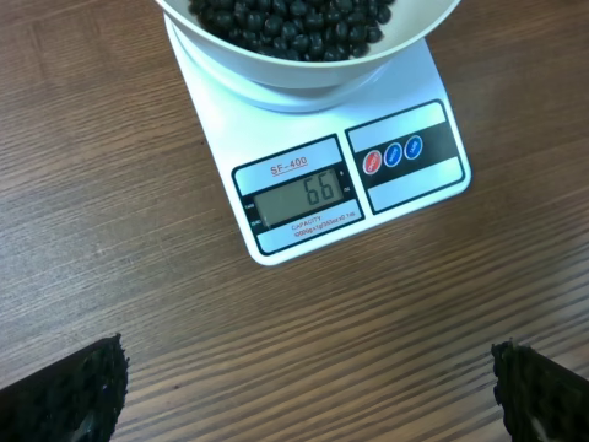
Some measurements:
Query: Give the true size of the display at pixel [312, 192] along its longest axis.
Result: Probably 2.0 inches.
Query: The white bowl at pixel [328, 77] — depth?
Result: Its depth is about 7.0 inches.
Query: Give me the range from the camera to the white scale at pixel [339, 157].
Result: The white scale at pixel [339, 157] sits about 9.5 inches away.
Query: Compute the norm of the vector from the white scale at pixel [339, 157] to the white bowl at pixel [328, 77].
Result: Somewhere around 2.7 inches.
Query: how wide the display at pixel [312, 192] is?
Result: It measures about 0.8 inches.
